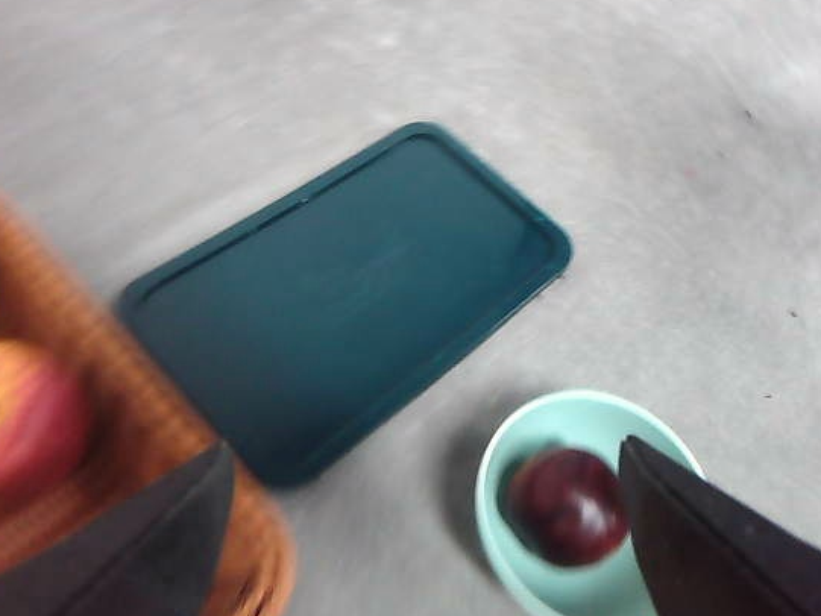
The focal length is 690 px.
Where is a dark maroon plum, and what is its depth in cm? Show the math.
Position in the image: (563, 506)
Opposite edges: (528, 546), (608, 467)
Apparent span = sqrt((608 - 528)**2 + (546 - 467)**2) = 112 px
Actual span ~ 5.7 cm
Distance = focal length * actual span / apparent span = 690 * 5.7 / 112 = 35.1 cm
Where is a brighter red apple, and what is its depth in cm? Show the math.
Position in the image: (11, 407)
Opposite edges: (11, 340), (11, 493)
Apparent span = 493 - 340 = 153 px
Actual span ~ 6.8 cm
Distance = focal length * actual span / apparent span = 690 * 6.8 / 153 = 30.7 cm
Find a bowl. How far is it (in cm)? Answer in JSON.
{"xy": [597, 604], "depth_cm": 34.9}
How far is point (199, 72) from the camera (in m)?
0.52
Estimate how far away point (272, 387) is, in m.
0.40
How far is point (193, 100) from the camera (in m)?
0.51
